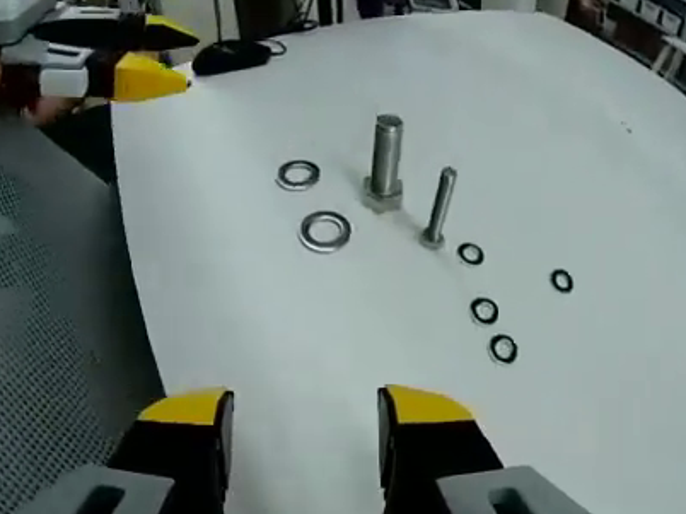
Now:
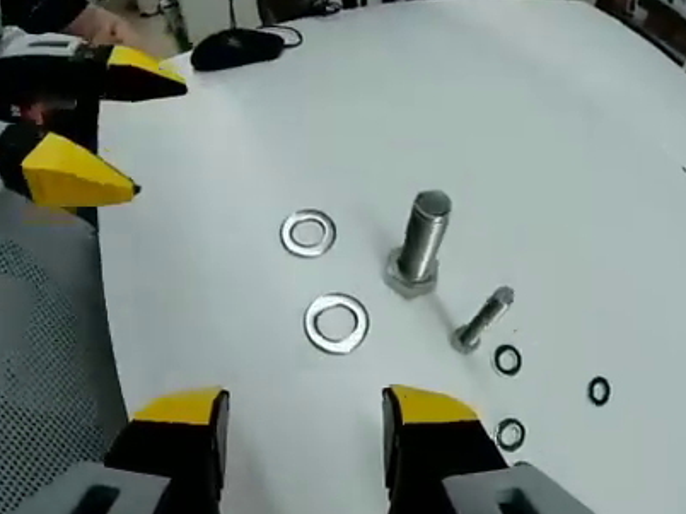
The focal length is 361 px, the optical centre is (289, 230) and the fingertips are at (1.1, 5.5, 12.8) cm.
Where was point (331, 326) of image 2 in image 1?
[320, 233]
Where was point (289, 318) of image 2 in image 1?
[284, 234]
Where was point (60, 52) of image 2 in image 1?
[107, 16]
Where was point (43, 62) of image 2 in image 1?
[93, 23]
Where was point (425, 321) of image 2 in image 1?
[396, 228]
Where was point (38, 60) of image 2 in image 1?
[89, 22]
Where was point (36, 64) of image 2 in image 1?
[88, 24]
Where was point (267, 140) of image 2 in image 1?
[259, 120]
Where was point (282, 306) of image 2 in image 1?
[278, 228]
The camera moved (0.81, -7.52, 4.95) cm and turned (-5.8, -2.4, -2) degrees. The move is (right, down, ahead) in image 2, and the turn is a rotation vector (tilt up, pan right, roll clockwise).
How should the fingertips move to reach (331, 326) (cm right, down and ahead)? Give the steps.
Same point in image 1: (320, 233)
Lens distortion: small
Corrected for the turn = (320, 233) rotated by (5.8, 2.4, 2) degrees = (336, 198)
Parallax in y = 198 - 326 = -128 px
Pixels from centre = 198 - 230 = -32 px
Depth = (focal length × move down - pixels from centre × move ahead) / parallax = (361 × (-7.52) - (-32) × 4.95) / (-128) = (-2714.72 - (-158.4)) / (-128) = -2556.32 / (-128) = 20.0 cm
Right of the camera = (x - centre x) × depth / focal length = (331 - 289) × 20.0 / 361 = 2.3 cm
Down from the camera = (y - centre y) × depth / focal length = (326 - 230) × 20.0 / 361 = 5.3 cm
From the fingertips = (right, down, depth) - fingertips = (2.3, 5.3, 20.0) - (1.1, 5.5, 12.8) = (1.2, -0.2, 7.2) cm
Between the fingers? no
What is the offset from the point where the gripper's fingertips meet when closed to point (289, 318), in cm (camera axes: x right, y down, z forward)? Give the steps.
Same point in image 1: (284, 234)
Lens distortion: small
Corrected for the turn = (284, 234) rotated by (5.8, 2.4, 2) degrees = (300, 197)
Parallax in y = 197 - 318 = -121 px
Pixels from centre = 197 - 230 = -33 px
Depth = (focal length × move down - pixels from centre × move ahead) / parallax = (361 × (-7.52) - (-33) × 4.95) / (-121) = (-2714.72 - (-163.35)) / (-121) = -2551.37 / (-121) = 21.1 cm
Right of the camera = (x - centre x) × depth / focal length = (289 - 289) × 21.1 / 361 = 0.0 cm
Down from the camera = (y - centre y) × depth / focal length = (318 - 230) × 21.1 / 361 = 5.1 cm
From the fingertips = (right, down, depth) - fingertips = (0.0, 5.1, 21.1) - (1.1, 5.5, 12.8) = (-1.1, -0.4, 8.3) cm
Between the fingers? no
